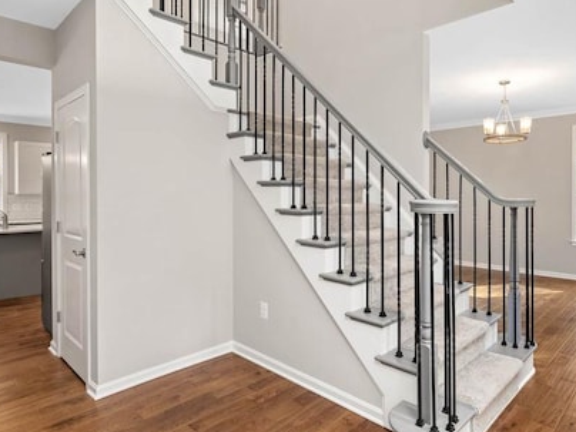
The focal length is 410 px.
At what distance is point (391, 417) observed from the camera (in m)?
1.92

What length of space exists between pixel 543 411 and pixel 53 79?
13.4 ft

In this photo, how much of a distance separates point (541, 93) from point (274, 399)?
4.59 meters

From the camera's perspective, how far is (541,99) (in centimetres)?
485

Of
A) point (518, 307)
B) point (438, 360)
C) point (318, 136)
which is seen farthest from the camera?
point (318, 136)

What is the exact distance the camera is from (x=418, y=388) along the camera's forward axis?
184 centimetres

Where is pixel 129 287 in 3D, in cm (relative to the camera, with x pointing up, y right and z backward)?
(-46, -100, -285)

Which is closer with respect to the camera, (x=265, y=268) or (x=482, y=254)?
(x=265, y=268)

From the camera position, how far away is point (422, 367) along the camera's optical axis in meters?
1.82

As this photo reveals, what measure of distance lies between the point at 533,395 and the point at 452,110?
4.33 m

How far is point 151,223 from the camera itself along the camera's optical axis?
2.92 metres

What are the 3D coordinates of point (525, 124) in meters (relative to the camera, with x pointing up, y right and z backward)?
(0.99, 2.58, -4.06)

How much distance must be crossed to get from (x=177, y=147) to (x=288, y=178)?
81 centimetres

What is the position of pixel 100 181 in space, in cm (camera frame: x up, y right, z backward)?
(22, -113, -270)

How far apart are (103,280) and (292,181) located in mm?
1322

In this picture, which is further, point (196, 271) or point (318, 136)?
point (318, 136)

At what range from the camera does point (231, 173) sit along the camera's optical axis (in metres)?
3.27

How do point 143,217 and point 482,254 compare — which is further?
point 482,254

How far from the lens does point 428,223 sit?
177 cm

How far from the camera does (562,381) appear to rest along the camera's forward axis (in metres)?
2.53

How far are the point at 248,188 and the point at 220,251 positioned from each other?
550 mm

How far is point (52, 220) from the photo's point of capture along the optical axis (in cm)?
363

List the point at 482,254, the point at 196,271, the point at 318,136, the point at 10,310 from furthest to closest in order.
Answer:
the point at 482,254
the point at 10,310
the point at 318,136
the point at 196,271
